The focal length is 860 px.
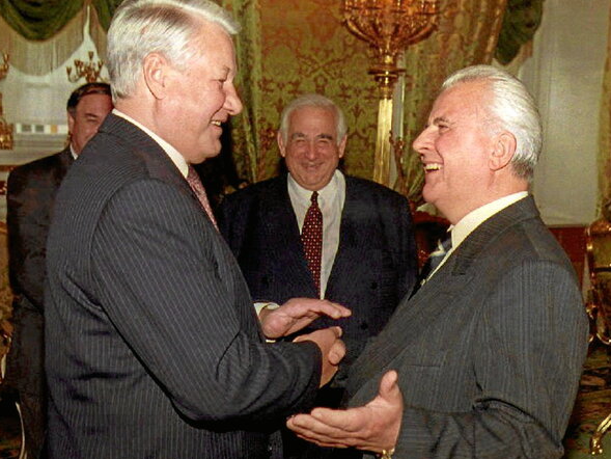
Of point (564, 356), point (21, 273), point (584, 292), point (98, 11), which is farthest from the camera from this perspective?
point (584, 292)

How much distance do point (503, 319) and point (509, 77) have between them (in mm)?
609

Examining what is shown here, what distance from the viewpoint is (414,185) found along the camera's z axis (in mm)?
6105

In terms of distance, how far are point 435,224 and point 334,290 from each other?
1943mm

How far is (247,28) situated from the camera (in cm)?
543

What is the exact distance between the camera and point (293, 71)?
574 centimetres

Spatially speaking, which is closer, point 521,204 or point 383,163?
point 521,204

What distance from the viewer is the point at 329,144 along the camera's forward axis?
3.65 metres

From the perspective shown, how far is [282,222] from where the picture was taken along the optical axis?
351cm

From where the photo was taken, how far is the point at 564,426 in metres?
1.74

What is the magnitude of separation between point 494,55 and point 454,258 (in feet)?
17.0

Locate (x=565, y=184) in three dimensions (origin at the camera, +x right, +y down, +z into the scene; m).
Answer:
(2.16, -0.37, 7.11)

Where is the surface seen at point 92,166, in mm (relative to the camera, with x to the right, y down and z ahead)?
(-428, -126, 1733)

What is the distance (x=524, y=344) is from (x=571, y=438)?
10.8 feet

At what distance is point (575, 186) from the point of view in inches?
278

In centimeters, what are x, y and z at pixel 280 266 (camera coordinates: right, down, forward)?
(-10, 15, 344)

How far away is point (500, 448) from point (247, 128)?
399 centimetres

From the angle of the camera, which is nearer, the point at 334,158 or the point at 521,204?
the point at 521,204

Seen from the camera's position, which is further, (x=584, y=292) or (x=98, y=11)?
(x=584, y=292)

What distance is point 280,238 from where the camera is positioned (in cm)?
348

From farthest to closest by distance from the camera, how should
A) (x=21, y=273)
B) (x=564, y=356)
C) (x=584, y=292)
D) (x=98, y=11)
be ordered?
(x=584, y=292), (x=98, y=11), (x=21, y=273), (x=564, y=356)

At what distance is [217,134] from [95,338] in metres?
0.53

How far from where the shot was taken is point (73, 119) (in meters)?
3.65
